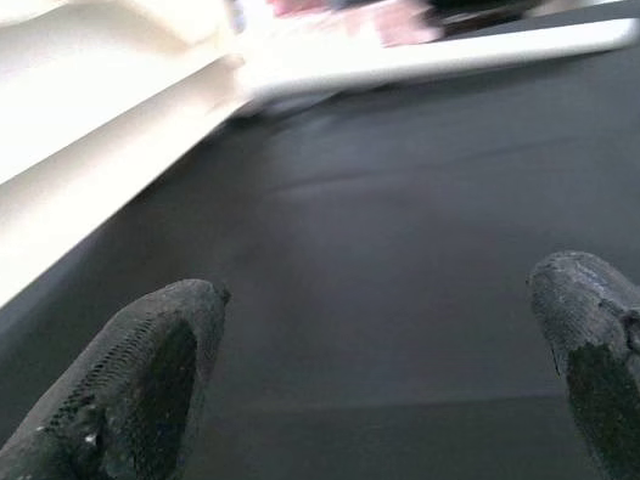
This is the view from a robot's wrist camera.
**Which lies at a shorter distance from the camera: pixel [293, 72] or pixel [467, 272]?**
Pixel [467, 272]

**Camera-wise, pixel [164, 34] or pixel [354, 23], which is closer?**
Pixel [164, 34]

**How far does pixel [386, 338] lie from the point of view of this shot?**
Around 0.227m

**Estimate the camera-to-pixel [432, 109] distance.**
Around 0.454m

